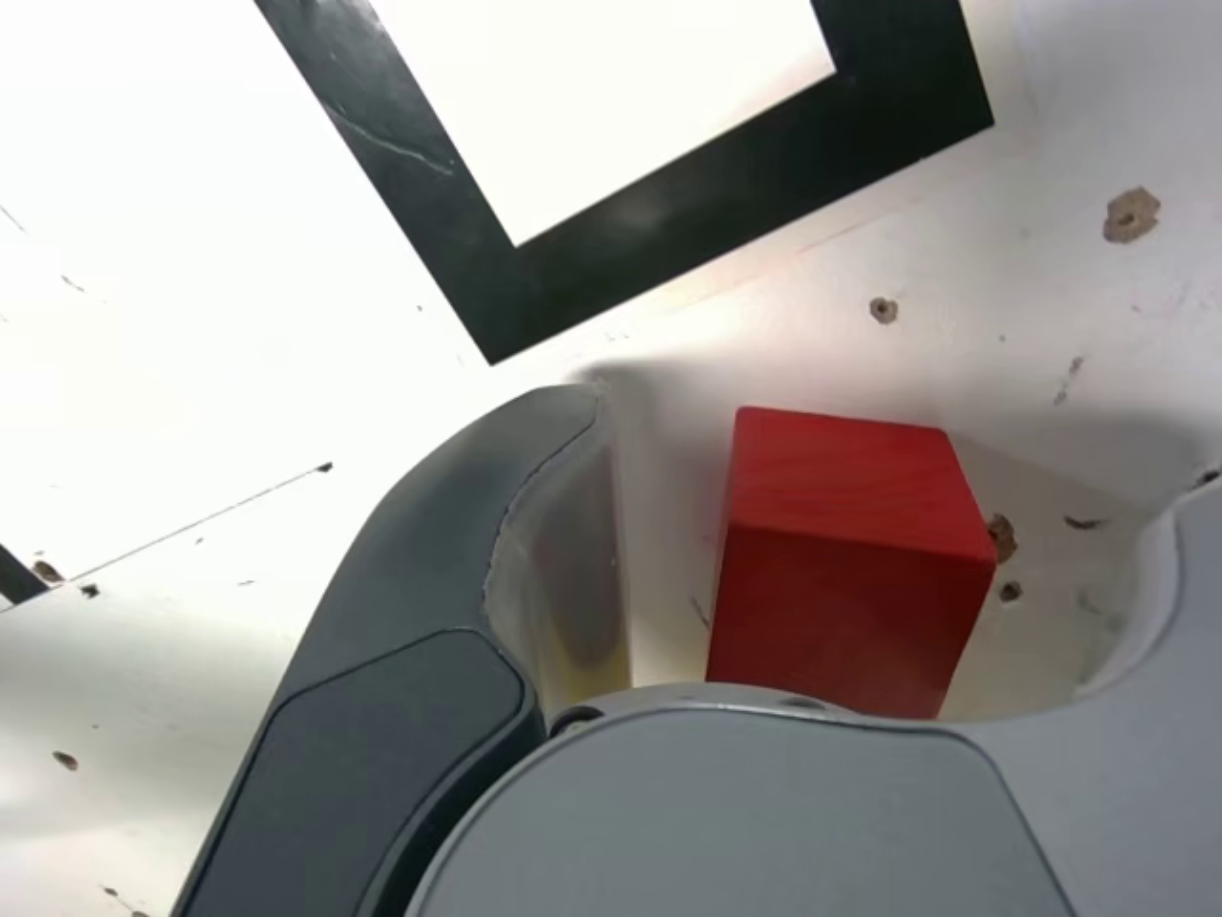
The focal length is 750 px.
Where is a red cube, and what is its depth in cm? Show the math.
Pixel: (844, 562)
Endpoints: (722, 550), (989, 581)
Span in the image = √((989 − 722)² + (581 − 550)²) = 269 px
Actual span ≈ 3.8 cm
Distance from the camera = focal length × actual span ÷ span in the image = 750 × 3.8 ÷ 269 = 10.6 cm
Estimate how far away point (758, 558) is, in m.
0.113
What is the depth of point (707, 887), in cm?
5.0
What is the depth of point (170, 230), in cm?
15.0
